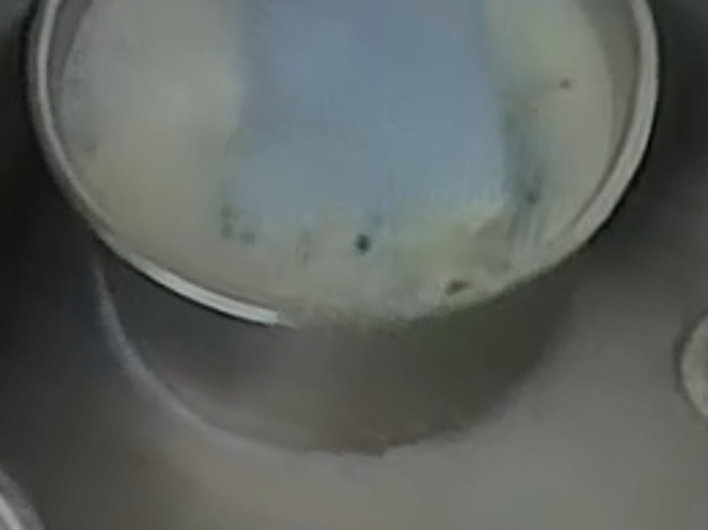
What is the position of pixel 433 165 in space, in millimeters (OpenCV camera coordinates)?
(23, -29, 438)

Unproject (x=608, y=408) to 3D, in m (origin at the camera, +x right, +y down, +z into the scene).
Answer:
(0.084, 0.047, 0.499)

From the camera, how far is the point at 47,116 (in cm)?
42.2

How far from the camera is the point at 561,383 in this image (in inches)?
19.78

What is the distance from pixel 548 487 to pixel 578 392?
3.6 cm

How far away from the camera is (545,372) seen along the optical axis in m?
0.50

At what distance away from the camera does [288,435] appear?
482 mm

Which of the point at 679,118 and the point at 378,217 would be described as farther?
the point at 679,118

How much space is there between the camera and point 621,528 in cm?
47.9

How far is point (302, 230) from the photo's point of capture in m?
0.43

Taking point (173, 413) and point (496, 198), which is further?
point (173, 413)

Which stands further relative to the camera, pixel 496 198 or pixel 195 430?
pixel 195 430

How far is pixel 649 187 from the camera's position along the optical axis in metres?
0.51

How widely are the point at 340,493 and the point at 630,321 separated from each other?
0.382 ft

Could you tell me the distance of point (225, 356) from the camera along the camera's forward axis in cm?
48.6

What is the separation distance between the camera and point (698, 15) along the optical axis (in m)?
0.48

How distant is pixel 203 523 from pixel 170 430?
0.03 m

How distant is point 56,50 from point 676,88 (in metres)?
0.20

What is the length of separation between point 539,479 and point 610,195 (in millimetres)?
109

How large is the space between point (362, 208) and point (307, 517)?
0.10 meters

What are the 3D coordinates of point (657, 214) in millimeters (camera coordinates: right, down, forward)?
(103, -17, 512)
